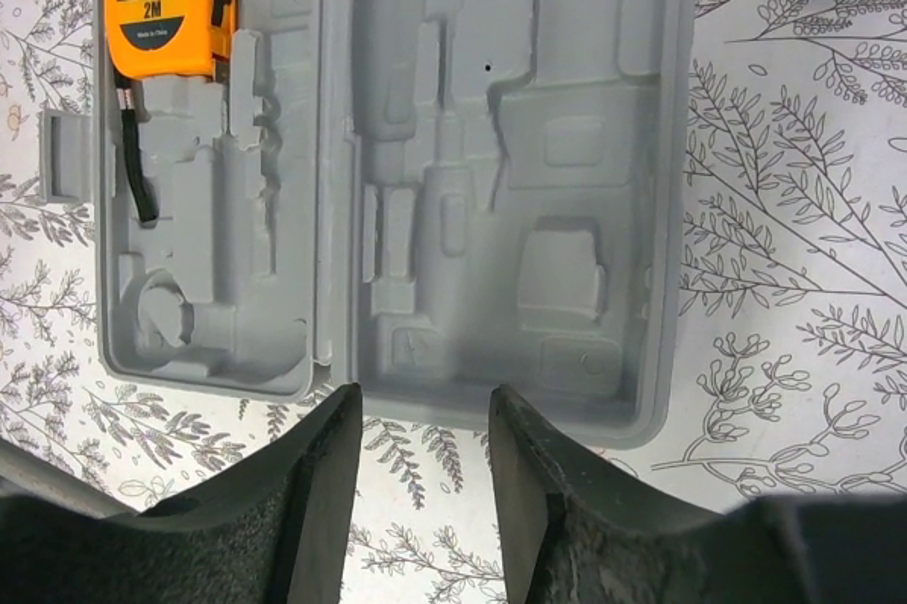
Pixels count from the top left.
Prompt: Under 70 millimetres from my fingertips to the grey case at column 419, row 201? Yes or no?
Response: No

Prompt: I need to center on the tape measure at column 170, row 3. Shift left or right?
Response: Left

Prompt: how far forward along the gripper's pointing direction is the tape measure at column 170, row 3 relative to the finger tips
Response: 175 millimetres

